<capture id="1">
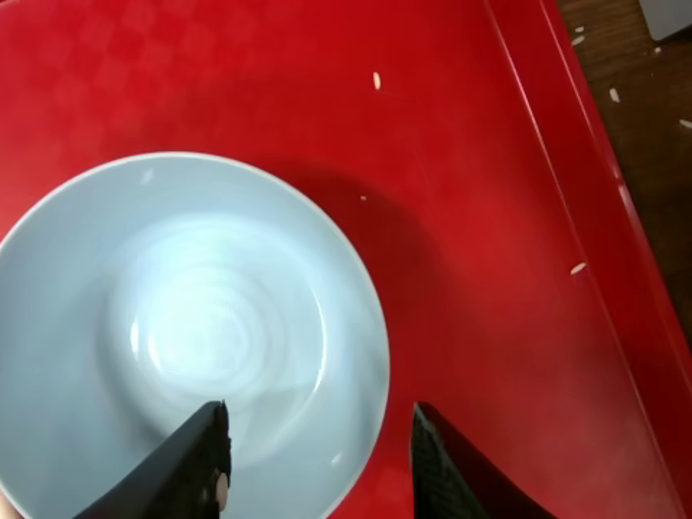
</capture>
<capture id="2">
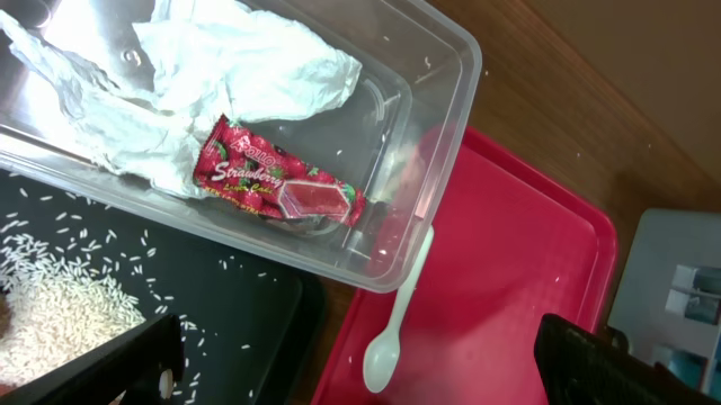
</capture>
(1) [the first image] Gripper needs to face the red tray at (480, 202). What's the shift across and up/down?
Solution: That's 6.1 centimeters to the right and 1.4 centimeters up.
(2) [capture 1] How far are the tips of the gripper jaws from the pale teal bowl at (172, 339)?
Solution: Roughly 9.1 centimeters.
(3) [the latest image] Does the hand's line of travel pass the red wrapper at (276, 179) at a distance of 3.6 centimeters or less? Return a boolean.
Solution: false
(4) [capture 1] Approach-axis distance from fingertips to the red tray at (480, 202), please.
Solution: 9.8 centimeters or so.
